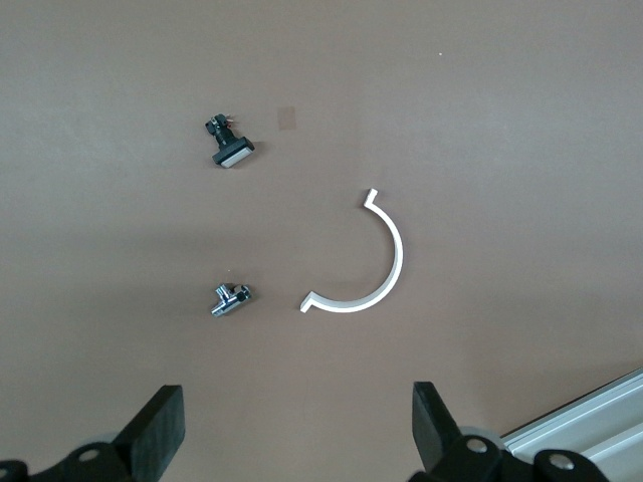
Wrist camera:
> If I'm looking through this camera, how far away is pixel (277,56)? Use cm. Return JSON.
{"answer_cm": 50.2}
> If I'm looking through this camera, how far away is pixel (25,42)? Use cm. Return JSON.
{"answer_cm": 50.4}
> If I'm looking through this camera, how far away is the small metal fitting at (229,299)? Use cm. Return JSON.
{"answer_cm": 53.9}
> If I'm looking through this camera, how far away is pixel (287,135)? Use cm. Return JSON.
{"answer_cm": 51.8}
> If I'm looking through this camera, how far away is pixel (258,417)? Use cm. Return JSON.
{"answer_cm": 58.8}
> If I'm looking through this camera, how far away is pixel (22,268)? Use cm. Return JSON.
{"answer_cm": 55.4}
